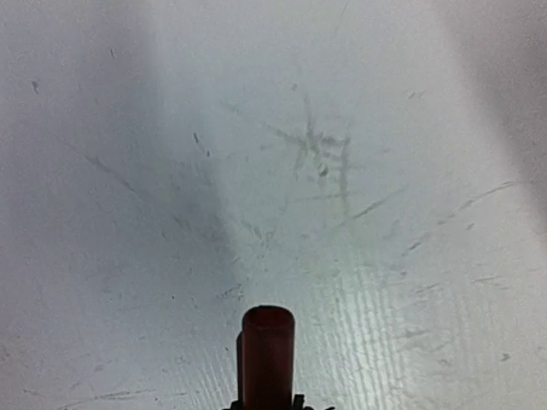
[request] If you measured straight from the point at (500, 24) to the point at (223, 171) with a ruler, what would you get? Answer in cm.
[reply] 17.2
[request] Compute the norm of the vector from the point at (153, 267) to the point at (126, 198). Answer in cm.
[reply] 3.4
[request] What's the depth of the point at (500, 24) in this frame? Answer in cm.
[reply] 19.2
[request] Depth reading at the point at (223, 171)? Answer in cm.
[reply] 18.4
